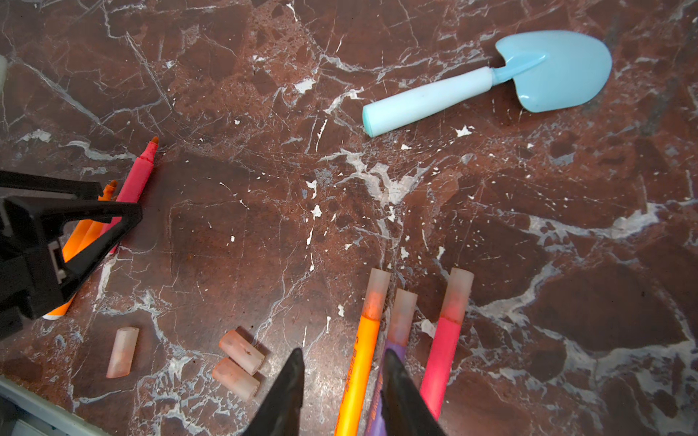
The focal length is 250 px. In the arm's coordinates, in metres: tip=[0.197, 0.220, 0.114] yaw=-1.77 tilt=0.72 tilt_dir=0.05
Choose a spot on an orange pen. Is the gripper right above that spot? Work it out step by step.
Orange pen: pixel (369, 324)
Where the gripper would land: (363, 322)
Offset right in the image ≈ 0.005 m
Offset up in the image ≈ -0.002 m
Image right, in the arm's axes = (cos(yaw), sin(yaw)) = (cos(-1.77), sin(-1.77)) = (-0.198, -0.980)
Image up, in the arm's axes = (-sin(yaw), cos(yaw)) = (0.980, -0.198)
Move = offset right * image right + offset up * image up = 0.005 * (-0.198, -0.980) + (-0.002) * (0.980, -0.198) = (-0.003, -0.005) m
Target = tip + move = (0.197, 0.220) + (-0.003, -0.005) = (0.194, 0.215) m
Distance to move = sqrt((-0.003)^2 + (-0.005)^2) = 0.006 m
Lined up (within 0.02 m)? 0.006 < 0.02, so yes
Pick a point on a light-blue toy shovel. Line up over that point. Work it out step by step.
Light-blue toy shovel: pixel (558, 62)
Where the gripper would land: (363, 322)
Offset right in the image ≈ 0.157 m
Offset up in the image ≈ 0.182 m
Image right, in the arm's axes = (cos(yaw), sin(yaw)) = (cos(-1.77), sin(-1.77)) = (-0.198, -0.980)
Image up, in the arm's axes = (-sin(yaw), cos(yaw)) = (0.980, -0.198)
Move = offset right * image right + offset up * image up = 0.157 * (-0.198, -0.980) + 0.182 * (0.980, -0.198) = (0.147, -0.190) m
Target = tip + move = (0.197, 0.220) + (0.147, -0.190) = (0.344, 0.030) m
Distance to move = sqrt(0.147^2 + (-0.190)^2) = 0.240 m
Lined up already (within 0.02 m)? 0.240 >= 0.02, so no
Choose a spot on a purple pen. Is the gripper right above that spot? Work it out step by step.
Purple pen: pixel (405, 298)
Where the gripper would land: (363, 322)
Offset right in the image ≈ 0.032 m
Offset up in the image ≈ 0.016 m
Image right, in the arm's axes = (cos(yaw), sin(yaw)) = (cos(-1.77), sin(-1.77)) = (-0.198, -0.980)
Image up, in the arm's axes = (-sin(yaw), cos(yaw)) = (0.980, -0.198)
Move = offset right * image right + offset up * image up = 0.032 * (-0.198, -0.980) + 0.016 * (0.980, -0.198) = (0.009, -0.035) m
Target = tip + move = (0.197, 0.220) + (0.009, -0.035) = (0.206, 0.185) m
Distance to move = sqrt(0.009^2 + (-0.035)^2) = 0.036 m
Lined up (within 0.02 m)? 0.036 >= 0.02, so no
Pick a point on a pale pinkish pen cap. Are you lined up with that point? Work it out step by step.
Pale pinkish pen cap: pixel (456, 297)
Where the gripper would land: (363, 322)
Offset right in the image ≈ 0.067 m
Offset up in the image ≈ 0.017 m
Image right, in the arm's axes = (cos(yaw), sin(yaw)) = (cos(-1.77), sin(-1.77)) = (-0.198, -0.980)
Image up, in the arm's axes = (-sin(yaw), cos(yaw)) = (0.980, -0.198)
Move = offset right * image right + offset up * image up = 0.067 * (-0.198, -0.980) + 0.017 * (0.980, -0.198) = (0.003, -0.069) m
Target = tip + move = (0.197, 0.220) + (0.003, -0.069) = (0.200, 0.151) m
Distance to move = sqrt(0.003^2 + (-0.069)^2) = 0.069 m
Lined up (within 0.02 m)? 0.069 >= 0.02, so no
